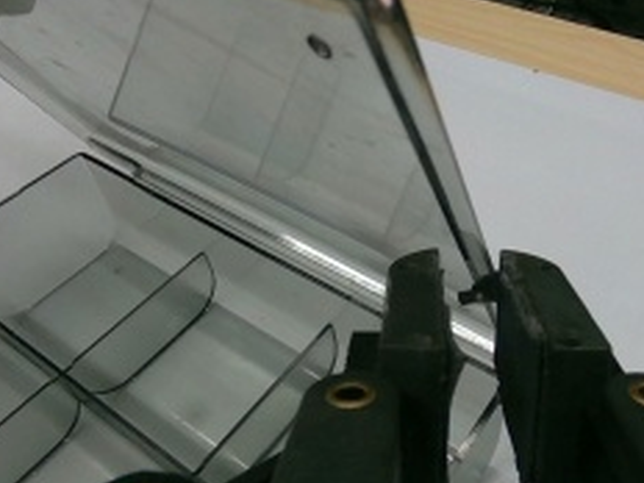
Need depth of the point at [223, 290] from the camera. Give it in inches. The depth is 9.3 inches.
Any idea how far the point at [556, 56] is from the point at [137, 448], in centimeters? Estimated: 31.7 centimeters.
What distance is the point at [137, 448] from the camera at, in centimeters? Maybe 20.2 centimeters.
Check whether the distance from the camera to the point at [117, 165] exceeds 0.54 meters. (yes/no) no
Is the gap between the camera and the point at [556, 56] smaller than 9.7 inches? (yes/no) no
